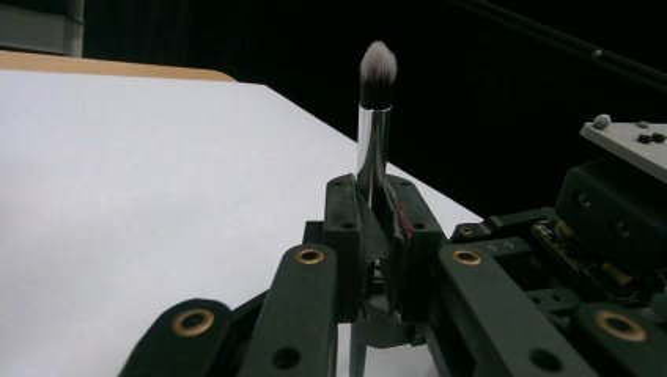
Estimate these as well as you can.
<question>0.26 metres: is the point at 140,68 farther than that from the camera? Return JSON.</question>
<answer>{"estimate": true}</answer>
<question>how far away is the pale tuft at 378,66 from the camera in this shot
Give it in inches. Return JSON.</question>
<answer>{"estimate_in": 3.5}</answer>
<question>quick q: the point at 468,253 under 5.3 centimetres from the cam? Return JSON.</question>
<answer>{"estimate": false}</answer>
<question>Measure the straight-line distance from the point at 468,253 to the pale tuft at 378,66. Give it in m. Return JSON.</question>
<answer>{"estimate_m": 0.052}</answer>
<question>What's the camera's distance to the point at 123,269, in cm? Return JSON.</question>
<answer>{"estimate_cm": 18.6}</answer>
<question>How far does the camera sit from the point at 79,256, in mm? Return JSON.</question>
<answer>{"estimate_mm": 181}</answer>
